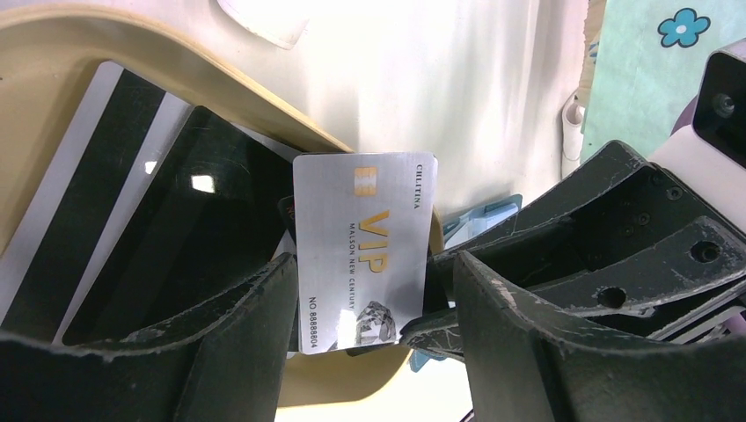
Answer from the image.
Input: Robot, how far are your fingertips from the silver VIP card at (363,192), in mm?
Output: 27
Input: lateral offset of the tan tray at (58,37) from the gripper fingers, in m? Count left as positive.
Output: +0.082
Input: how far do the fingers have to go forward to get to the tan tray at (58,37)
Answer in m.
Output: 0.019
